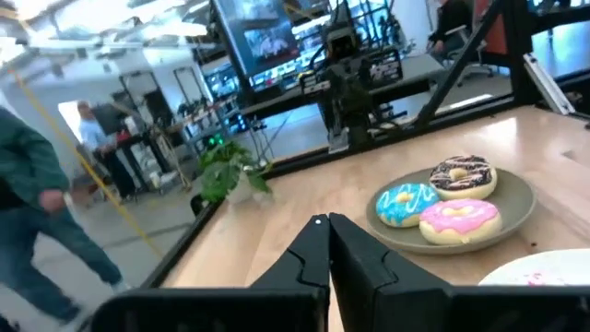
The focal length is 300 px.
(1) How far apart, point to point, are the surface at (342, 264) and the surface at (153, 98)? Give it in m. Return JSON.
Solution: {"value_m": 4.43}
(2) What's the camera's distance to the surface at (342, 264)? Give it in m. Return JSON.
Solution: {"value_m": 0.08}
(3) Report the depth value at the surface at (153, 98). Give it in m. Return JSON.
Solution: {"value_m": 3.95}
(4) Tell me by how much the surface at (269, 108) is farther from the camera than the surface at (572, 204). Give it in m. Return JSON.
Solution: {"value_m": 0.88}
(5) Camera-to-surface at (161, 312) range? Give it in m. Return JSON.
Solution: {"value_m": 0.04}
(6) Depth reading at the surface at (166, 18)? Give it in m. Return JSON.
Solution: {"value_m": 4.02}
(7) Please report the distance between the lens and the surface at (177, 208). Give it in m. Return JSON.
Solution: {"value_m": 3.23}
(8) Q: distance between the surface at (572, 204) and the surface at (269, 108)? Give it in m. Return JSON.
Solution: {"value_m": 1.02}
